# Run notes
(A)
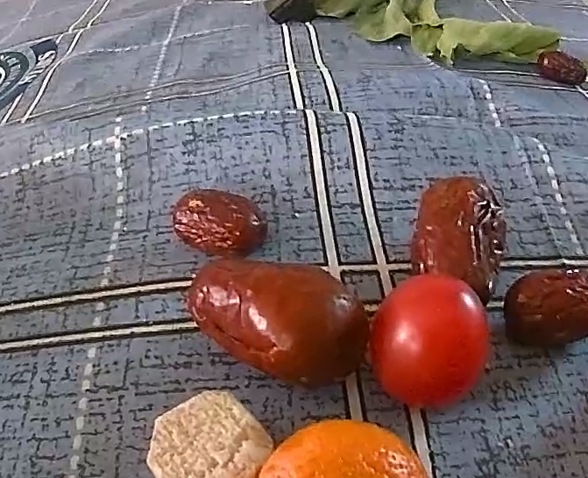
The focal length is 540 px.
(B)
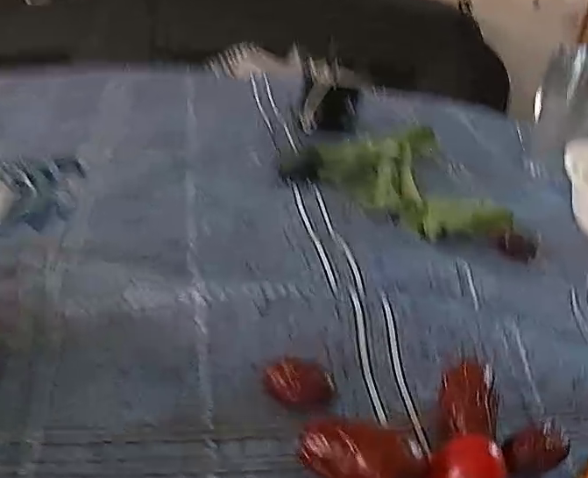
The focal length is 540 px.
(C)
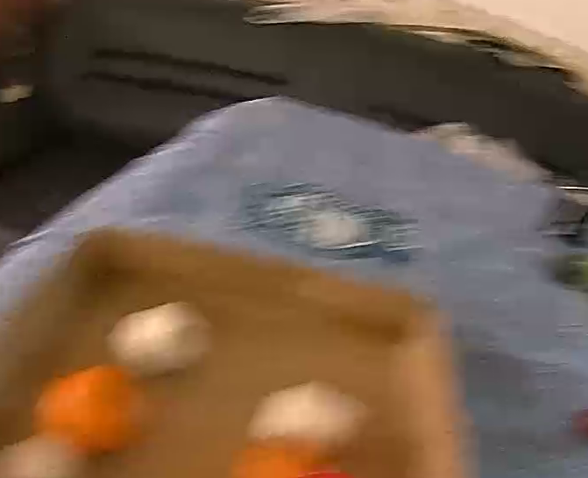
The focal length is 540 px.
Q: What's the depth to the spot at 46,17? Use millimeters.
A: 1488 millimetres
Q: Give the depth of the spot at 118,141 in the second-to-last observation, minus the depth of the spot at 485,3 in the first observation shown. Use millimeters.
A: 62 millimetres
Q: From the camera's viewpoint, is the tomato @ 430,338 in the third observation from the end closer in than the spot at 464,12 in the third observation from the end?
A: yes
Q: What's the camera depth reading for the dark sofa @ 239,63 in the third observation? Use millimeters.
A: 1384 millimetres
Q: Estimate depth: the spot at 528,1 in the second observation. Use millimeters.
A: 1408 millimetres
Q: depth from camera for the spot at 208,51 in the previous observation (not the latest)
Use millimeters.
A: 1215 millimetres
